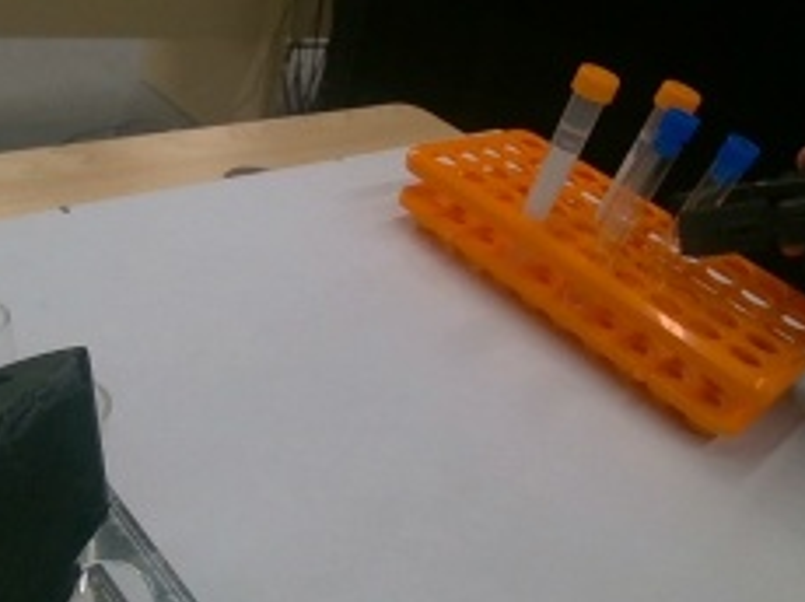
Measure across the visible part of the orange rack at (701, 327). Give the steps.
Actual span ≈ 23.9 cm
Opposite edges: (406, 158), (788, 384)
Span in pixels = √((788 - 406)² + (384 - 158)²) = 444 px
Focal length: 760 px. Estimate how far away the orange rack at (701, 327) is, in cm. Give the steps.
Depth = focal length × actual span / span in pixels = 760 × 23.9 / 444 = 40.9 cm
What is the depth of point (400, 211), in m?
0.49
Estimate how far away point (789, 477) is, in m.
0.38
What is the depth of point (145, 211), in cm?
41.2
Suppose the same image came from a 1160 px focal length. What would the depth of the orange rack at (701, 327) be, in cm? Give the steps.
Depth = focal length × actual span / span in pixels = 1160 × 23.9 / 444 = 62.4 cm
